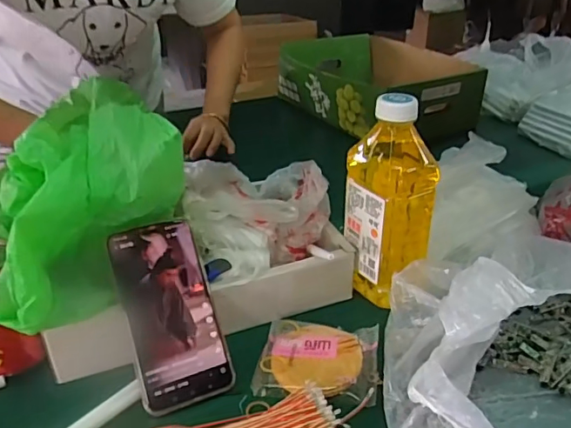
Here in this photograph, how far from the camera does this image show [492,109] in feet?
3.72

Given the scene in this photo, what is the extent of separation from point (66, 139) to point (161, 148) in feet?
0.26

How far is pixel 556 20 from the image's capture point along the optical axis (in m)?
2.46

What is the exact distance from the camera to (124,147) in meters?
0.41

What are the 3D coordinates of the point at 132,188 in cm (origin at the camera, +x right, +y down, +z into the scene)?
(-11.9, -2.0, 41.3)

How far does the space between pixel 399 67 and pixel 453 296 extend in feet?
3.13

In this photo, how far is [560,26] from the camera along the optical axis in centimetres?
241.1

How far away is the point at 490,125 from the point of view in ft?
3.65

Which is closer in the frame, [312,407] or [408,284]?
[312,407]

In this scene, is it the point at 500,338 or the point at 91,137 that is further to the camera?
the point at 500,338

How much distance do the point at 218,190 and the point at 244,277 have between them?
0.11m

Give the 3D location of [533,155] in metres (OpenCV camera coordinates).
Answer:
(0.497, -0.118, 0.996)

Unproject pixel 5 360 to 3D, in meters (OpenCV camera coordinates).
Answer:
(-0.253, 0.133, 0.488)

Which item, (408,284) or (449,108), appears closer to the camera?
(408,284)

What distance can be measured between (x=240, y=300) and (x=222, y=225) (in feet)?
0.25

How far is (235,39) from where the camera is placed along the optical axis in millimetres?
1049

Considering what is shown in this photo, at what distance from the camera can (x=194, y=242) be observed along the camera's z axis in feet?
1.65

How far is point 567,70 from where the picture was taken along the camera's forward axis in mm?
1134

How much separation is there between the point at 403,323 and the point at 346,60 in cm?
93.6

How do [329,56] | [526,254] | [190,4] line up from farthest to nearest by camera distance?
[329,56], [190,4], [526,254]

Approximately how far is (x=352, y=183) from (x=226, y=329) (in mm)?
196

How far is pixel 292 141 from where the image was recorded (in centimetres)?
128.7

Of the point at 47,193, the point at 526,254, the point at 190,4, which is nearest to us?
the point at 47,193
